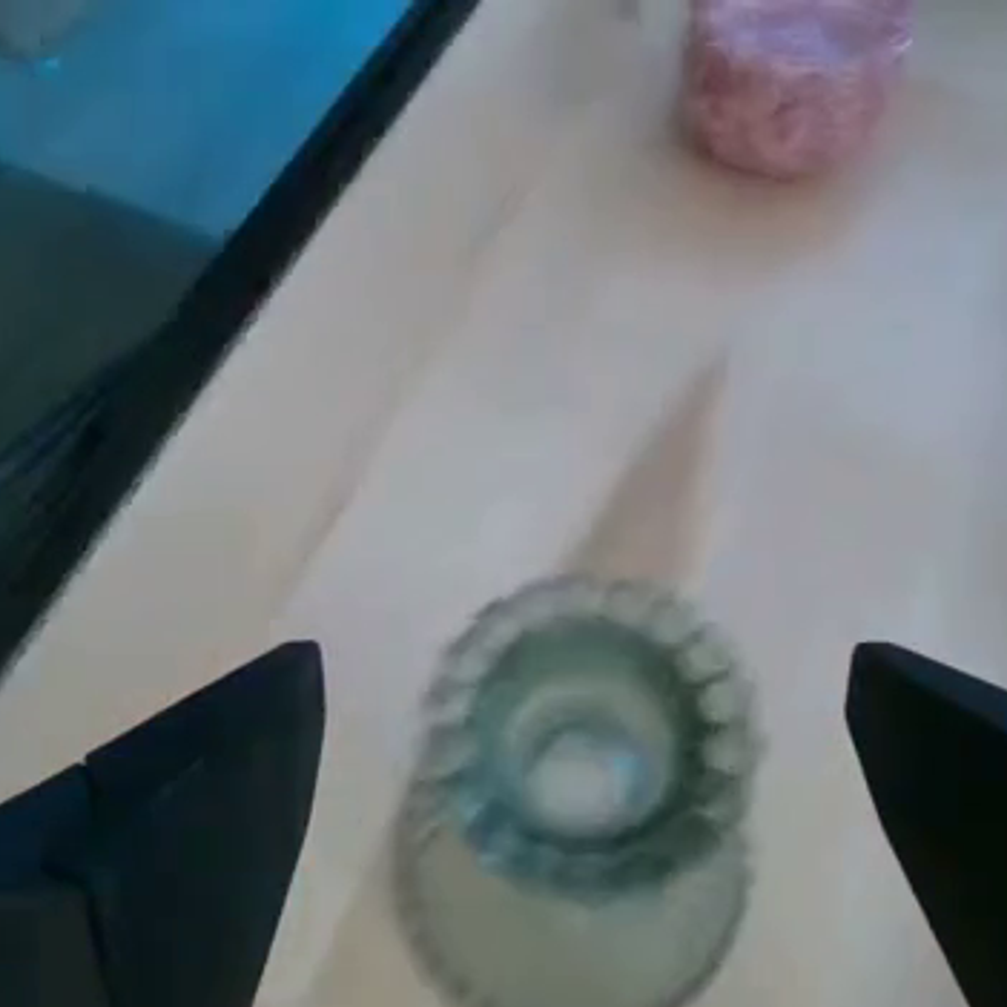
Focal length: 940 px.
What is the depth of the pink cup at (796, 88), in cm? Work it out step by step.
Real size ≈ 5.7 cm
Edges: (684, 88), (893, 88)
Size in pixels = 893 - 684 = 209 px
Distance from the camera = focal length · real size / size in pixels = 940 · 5.7 / 209 = 25.6 cm
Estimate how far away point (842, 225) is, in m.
0.261
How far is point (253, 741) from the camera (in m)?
0.083
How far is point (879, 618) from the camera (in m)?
0.206
